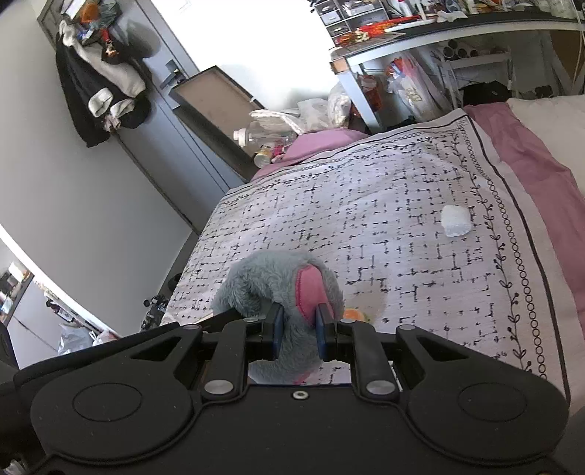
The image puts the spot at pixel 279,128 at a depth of 36.1 inches.
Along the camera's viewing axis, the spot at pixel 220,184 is 60.6 inches out.
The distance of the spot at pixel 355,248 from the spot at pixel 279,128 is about 25.7 inches.
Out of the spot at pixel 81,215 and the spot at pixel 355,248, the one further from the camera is the spot at pixel 81,215.
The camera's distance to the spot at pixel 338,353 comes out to 3.7 inches.
